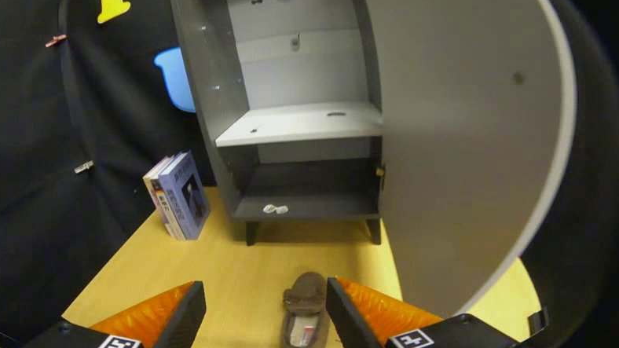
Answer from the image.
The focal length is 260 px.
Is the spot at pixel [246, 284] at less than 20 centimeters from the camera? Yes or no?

No.

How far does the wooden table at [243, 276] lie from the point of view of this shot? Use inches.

22 inches.

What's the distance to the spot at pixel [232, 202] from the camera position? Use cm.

57 centimeters.

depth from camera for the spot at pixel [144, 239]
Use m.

0.69 meters.

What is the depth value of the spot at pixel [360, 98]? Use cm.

69 centimeters.

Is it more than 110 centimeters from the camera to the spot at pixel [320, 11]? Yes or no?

No.

